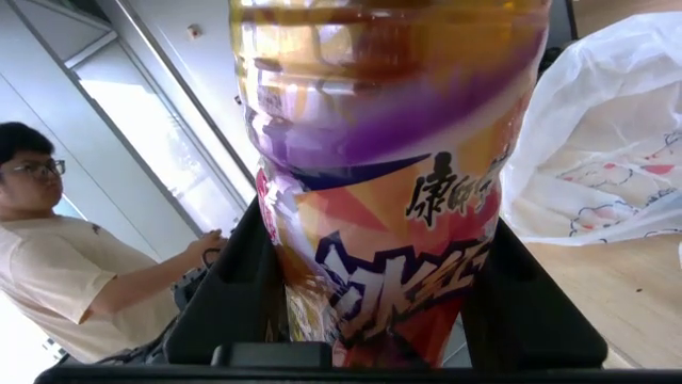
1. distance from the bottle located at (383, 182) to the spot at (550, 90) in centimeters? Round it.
57 cm
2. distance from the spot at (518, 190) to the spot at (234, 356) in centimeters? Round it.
48 cm
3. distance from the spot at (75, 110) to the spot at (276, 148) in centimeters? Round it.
277 cm
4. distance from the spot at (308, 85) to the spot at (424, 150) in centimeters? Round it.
2 cm
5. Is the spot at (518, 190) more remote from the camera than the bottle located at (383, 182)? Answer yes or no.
yes
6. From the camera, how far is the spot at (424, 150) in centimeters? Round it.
6 cm
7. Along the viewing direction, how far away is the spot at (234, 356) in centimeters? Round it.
6 cm
